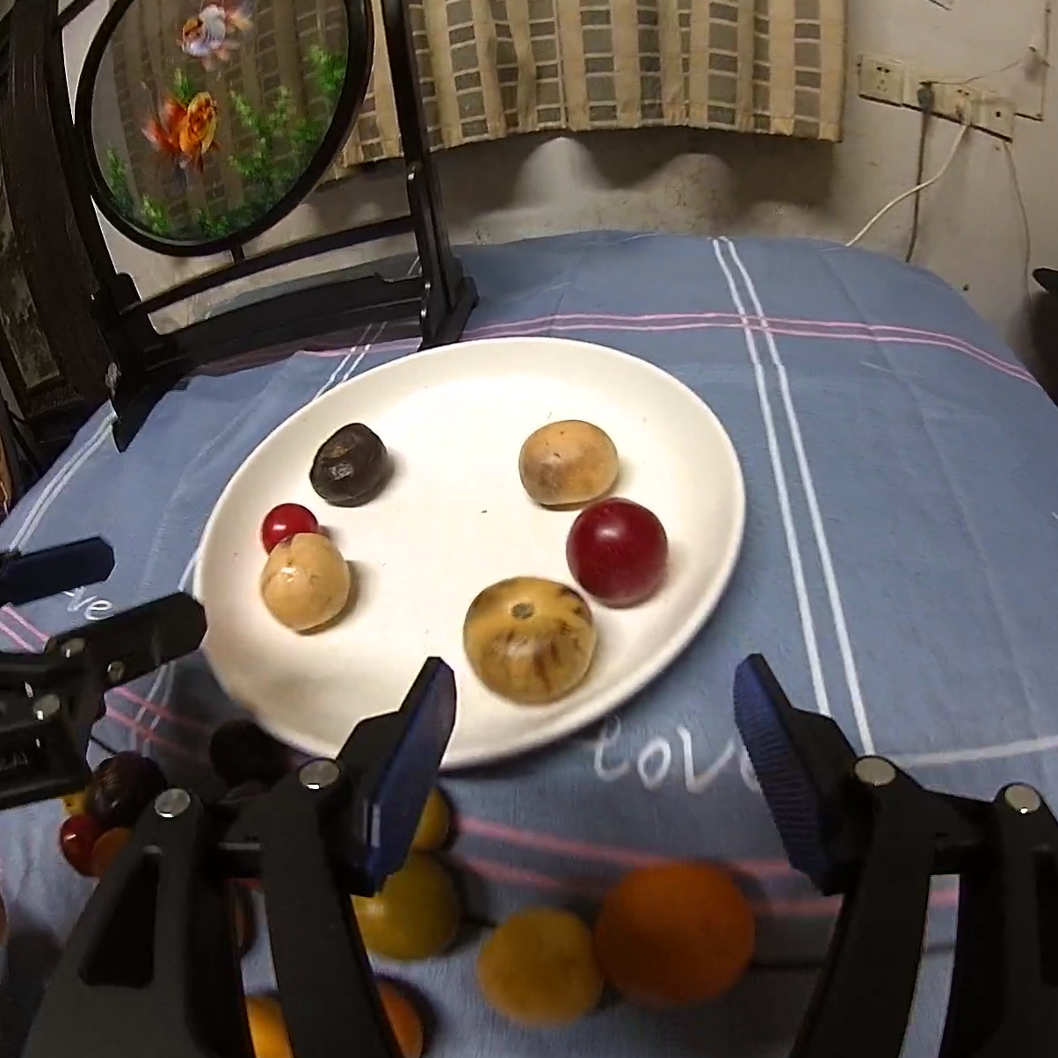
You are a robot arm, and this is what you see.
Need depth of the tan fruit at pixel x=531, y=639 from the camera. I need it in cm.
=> 16.6
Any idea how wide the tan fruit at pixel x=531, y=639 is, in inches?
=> 1.7
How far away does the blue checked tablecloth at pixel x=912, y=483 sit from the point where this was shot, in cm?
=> 23.3
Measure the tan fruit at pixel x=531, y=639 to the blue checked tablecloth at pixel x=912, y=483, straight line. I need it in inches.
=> 7.7
